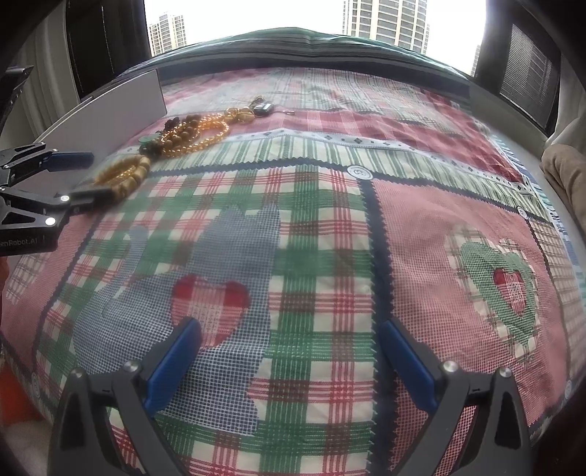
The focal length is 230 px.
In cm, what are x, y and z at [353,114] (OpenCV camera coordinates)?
(9.3, -20.0, 27.2)

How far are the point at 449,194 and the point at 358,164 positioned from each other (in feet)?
0.321

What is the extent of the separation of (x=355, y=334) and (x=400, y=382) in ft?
0.123

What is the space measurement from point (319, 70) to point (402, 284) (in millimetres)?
600

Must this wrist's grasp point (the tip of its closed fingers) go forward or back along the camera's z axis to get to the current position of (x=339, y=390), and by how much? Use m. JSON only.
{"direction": "back", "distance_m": 0.037}

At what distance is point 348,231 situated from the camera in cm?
14.4

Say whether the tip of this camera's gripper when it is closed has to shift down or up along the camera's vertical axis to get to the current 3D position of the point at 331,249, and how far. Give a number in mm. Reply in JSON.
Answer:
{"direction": "up", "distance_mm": 38}

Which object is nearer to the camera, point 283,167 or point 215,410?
point 215,410

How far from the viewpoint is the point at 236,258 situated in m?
0.136

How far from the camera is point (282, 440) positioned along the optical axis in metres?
0.077

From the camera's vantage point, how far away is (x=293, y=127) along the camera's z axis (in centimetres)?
23.4

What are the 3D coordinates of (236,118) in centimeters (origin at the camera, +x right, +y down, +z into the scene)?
(-7.2, -18.1, 26.0)

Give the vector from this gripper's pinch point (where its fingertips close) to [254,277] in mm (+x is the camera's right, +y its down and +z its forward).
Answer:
(-21, -22, 0)

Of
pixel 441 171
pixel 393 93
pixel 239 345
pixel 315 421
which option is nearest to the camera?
pixel 315 421

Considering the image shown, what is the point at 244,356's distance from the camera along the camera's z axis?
0.333 feet

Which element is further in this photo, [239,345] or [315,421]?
[239,345]

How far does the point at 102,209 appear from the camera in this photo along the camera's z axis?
6.83 inches

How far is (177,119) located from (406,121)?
1.121 feet

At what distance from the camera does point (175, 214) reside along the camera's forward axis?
0.527 ft

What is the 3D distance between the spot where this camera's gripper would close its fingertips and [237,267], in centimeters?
4.3

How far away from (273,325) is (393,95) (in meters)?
0.555

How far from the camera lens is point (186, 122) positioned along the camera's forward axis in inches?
9.16

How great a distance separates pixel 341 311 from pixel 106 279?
165mm

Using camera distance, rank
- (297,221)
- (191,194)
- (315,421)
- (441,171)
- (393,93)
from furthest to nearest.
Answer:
(393,93) → (441,171) → (191,194) → (297,221) → (315,421)

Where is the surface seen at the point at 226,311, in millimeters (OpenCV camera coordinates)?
(-35, 32, 116)

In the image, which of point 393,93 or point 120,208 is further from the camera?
point 393,93

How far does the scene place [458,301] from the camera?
113 mm
